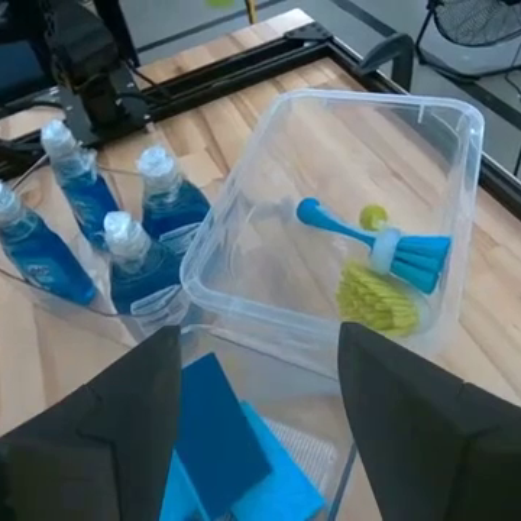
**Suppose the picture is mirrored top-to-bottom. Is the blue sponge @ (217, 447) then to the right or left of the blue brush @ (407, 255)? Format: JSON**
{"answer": "left"}

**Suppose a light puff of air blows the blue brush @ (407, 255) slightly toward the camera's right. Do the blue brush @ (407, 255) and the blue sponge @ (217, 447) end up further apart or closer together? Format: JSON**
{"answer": "further apart"}

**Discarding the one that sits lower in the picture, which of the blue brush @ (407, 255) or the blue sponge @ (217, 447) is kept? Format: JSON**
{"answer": "the blue brush"}

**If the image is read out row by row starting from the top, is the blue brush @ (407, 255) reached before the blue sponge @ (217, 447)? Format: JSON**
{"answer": "yes"}

